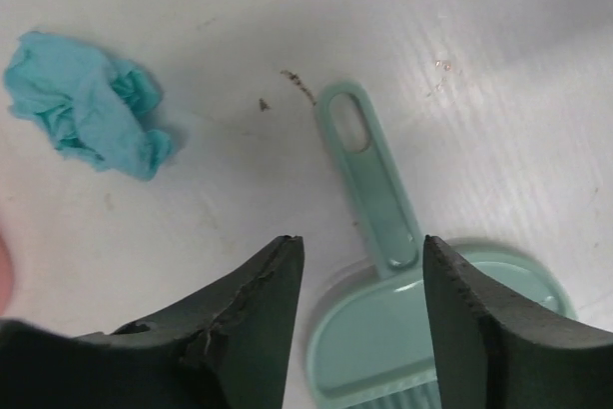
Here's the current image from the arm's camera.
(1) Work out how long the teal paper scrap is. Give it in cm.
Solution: It measures roughly 6.6 centimetres.
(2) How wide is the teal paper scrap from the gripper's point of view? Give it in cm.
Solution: Best guess: 4.0 centimetres.
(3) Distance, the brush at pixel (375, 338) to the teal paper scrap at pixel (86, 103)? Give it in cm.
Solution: 14.6 centimetres or so.
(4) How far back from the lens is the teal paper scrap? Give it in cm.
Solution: 14.9 centimetres from the camera.
